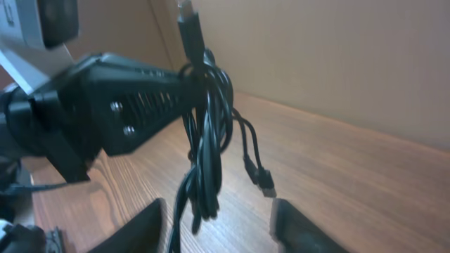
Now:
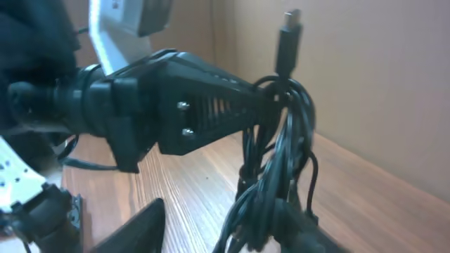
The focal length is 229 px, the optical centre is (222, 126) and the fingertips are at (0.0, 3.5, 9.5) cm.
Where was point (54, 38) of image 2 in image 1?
out of view
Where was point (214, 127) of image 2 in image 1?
[153, 120]
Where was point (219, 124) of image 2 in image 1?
[158, 116]
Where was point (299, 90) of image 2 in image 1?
[214, 70]
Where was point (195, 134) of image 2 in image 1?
[137, 131]
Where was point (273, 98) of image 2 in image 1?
[197, 82]
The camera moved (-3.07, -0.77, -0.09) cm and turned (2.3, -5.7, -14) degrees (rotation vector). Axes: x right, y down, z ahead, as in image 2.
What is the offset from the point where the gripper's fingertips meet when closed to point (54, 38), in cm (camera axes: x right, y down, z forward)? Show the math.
Same point in image 1: out of view, so can't triangulate
Depth ≈ 16.3 cm
Right of the camera = (x - centre x) × depth / focal length = (54 - 222) × 16.3 / 229 = -12.0 cm
Down from the camera = (y - centre y) × depth / focal length = (38 - 126) × 16.3 / 229 = -6.3 cm
Offset = (right, down, depth) - fingertips = (-12.0, -6.3, 16.3) - (0.0, 3.5, 9.5) = (-12.0, -9.8, 6.8) cm
Between the fingers? no
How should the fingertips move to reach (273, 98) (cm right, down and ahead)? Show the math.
Same point in image 1: (197, 82)
Lens distortion: small
With the camera's turn undone = (197, 82) rotated by (-2.3, 5.7, 14) degrees = (230, 90)
Parallax in x = 230 - 273 = -43 px
Pixels from centre = 230 - 222 = 8 px
Depth = (focal length × move right - pixels from centre × move ahead) / parallax = (229 × (-3.07) - 8 × (-0.09)) / (-43) = (-703.03 - (-0.72)) / (-43) = -702.31 / (-43) = 16.3 cm
Right of the camera = (x - centre x) × depth / focal length = (273 - 222) × 16.3 / 229 = 3.6 cm
Down from the camera = (y - centre y) × depth / focal length = (98 - 126) × 16.3 / 229 = -2.0 cm
Offset = (right, down, depth) - fingertips = (3.6, -2.0, 16.3) - (0.0, 3.5, 9.5) = (3.6, -5.5, 6.8) cm
Between the fingers? no
